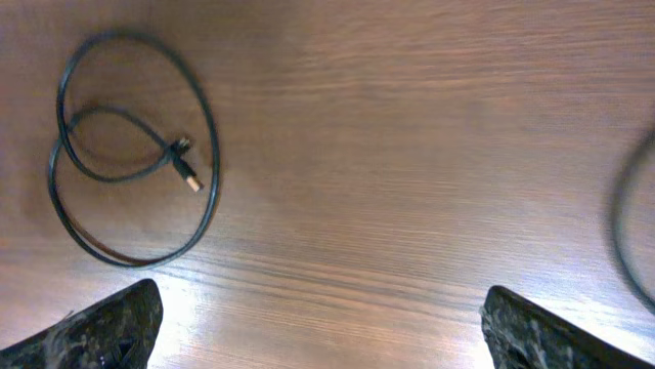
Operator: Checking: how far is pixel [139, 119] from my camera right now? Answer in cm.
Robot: 31.0 centimetres.
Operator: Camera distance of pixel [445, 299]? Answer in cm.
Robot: The depth is 25.7 centimetres.
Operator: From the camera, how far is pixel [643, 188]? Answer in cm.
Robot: About 21.4 centimetres from the camera.
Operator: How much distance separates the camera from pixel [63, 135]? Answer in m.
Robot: 0.334 metres from the camera.
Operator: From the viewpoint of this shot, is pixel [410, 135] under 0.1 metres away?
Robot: no
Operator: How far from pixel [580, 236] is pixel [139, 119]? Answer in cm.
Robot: Around 37.3 centimetres.
